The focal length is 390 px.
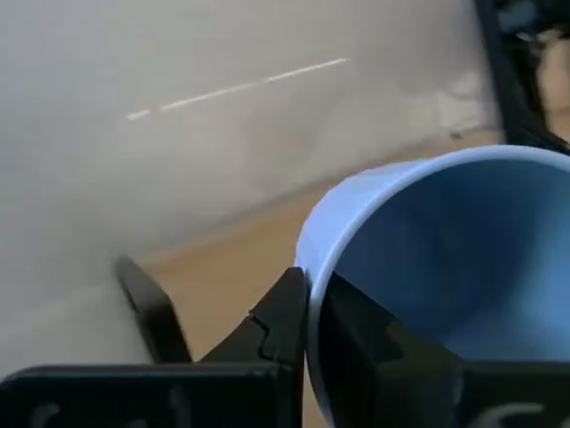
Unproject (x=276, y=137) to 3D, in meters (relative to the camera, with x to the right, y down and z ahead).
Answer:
(-0.010, -0.077, 0.390)

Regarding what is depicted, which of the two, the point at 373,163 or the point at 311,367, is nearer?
the point at 311,367

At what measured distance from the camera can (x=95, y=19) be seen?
0.310 metres

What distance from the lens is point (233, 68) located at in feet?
1.206

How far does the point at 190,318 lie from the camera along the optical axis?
306 mm

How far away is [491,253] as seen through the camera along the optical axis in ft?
0.446

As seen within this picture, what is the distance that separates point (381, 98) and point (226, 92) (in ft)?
0.633

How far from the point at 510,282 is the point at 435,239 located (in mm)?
29

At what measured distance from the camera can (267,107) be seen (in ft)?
1.264

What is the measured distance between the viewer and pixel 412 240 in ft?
0.497

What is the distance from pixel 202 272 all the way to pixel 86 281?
9.7 centimetres

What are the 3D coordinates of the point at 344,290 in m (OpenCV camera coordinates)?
(0.014, 0.018, 0.088)

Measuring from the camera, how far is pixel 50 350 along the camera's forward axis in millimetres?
296

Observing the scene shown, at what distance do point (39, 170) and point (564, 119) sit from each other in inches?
24.34

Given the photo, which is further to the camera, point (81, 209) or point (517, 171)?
point (81, 209)

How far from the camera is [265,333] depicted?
67mm

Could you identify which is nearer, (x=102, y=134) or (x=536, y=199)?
(x=536, y=199)

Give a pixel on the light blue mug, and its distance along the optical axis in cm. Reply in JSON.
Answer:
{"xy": [460, 274], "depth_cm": 14.6}
